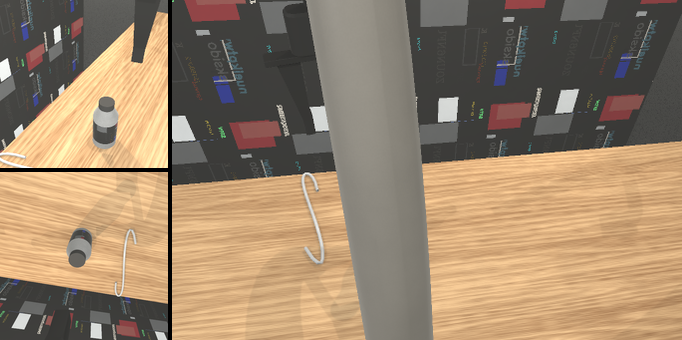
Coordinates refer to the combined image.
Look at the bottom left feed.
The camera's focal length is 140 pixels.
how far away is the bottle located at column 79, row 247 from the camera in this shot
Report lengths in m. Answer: 0.261 metres
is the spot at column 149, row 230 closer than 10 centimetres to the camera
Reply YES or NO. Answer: NO
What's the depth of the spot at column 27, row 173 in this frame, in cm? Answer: 28.9 centimetres
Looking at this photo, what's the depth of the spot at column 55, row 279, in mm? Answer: 415 millimetres
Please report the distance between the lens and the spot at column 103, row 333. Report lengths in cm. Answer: 68.8 centimetres
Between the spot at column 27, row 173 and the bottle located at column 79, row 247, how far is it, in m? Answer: 0.180 metres
